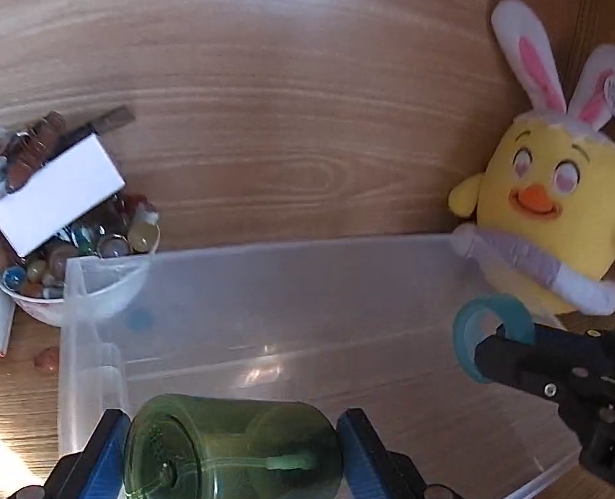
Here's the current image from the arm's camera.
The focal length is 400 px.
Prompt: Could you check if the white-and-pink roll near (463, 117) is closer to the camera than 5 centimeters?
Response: white-and-pink roll not found

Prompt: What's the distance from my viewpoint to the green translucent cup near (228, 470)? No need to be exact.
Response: 8 centimeters

